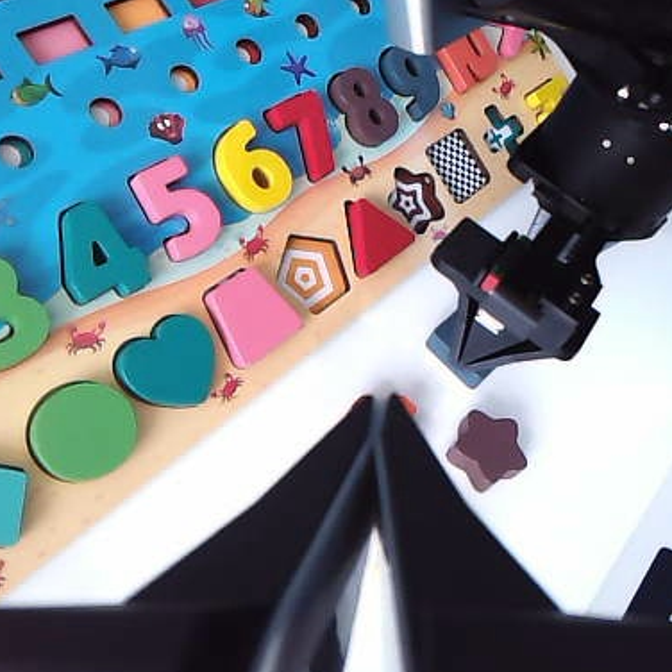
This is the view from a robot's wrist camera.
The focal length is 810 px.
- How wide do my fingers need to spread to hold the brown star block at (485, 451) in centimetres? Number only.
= 3.5
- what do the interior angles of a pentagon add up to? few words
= 540 degrees
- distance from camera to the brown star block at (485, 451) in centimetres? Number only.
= 36.2
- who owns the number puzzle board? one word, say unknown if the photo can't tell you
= Unknown
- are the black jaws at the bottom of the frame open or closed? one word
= Closed
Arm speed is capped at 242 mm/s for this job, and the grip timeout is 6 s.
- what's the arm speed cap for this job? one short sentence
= The arm speed is capped at 242 mm/s.
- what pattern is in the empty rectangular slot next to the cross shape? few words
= black and white checkered
